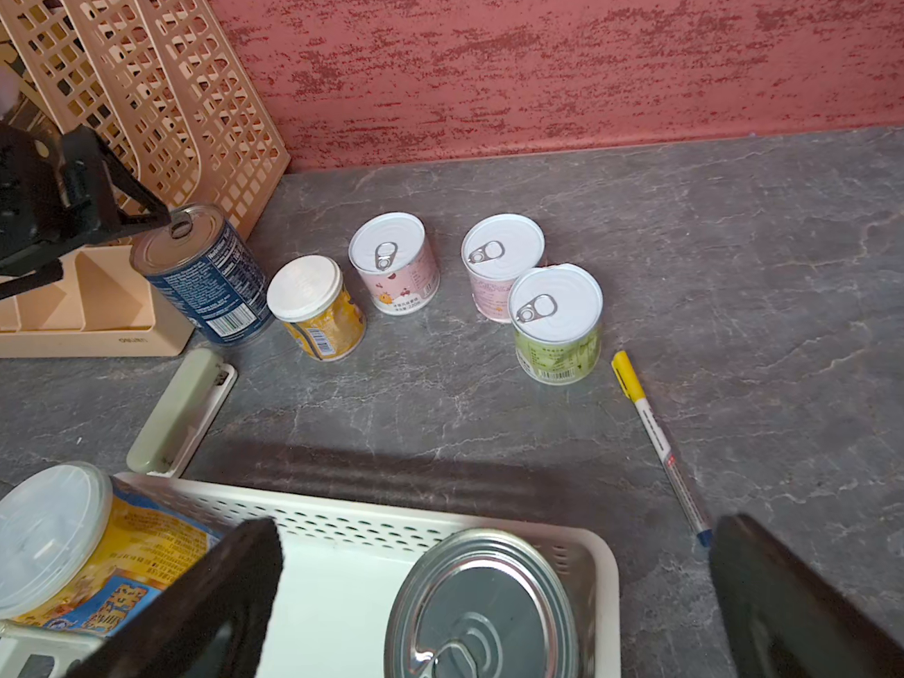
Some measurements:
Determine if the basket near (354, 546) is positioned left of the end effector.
yes

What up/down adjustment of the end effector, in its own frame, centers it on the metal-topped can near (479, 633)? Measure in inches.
5.4 down

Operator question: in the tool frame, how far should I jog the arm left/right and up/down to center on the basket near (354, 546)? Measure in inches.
3.7 to the left, 8.4 down

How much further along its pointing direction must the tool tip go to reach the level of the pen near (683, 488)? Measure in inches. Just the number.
6.6

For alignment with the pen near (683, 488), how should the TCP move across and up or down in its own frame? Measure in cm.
13.3 to the right, 17.7 down

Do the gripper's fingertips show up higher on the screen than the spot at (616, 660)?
yes

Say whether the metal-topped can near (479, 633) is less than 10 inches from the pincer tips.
yes

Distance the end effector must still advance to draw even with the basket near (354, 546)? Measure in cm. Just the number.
15.2

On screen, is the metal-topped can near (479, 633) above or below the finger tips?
below

